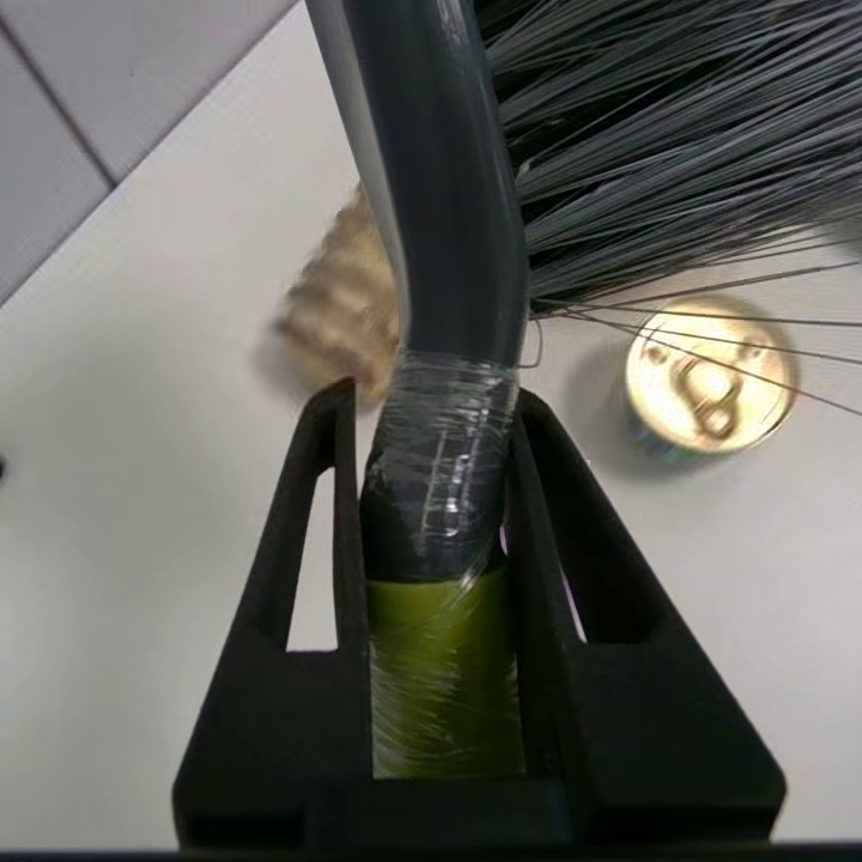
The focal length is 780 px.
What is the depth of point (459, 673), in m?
0.098
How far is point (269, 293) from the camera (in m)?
0.383
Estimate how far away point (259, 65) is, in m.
0.431
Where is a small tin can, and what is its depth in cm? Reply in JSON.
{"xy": [709, 363], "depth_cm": 30.7}
